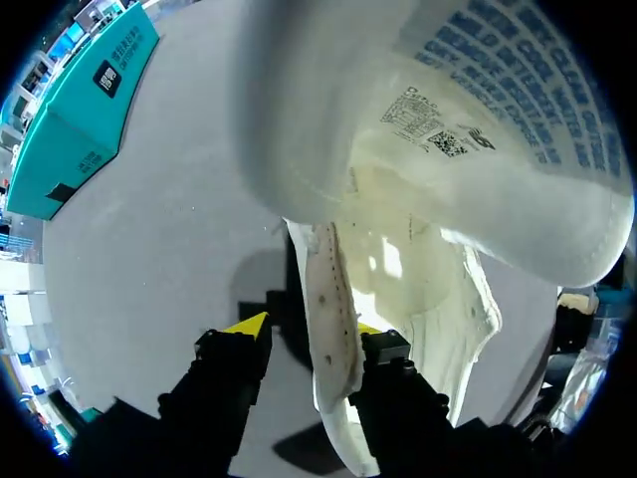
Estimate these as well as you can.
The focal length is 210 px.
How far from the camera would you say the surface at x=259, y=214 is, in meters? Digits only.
0.163
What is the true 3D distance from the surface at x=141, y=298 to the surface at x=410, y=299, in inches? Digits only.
9.5
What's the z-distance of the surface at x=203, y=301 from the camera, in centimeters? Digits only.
15.4
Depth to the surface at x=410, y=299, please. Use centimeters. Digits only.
13.5
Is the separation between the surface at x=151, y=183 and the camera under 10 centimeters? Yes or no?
No
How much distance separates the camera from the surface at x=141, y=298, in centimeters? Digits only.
15.2
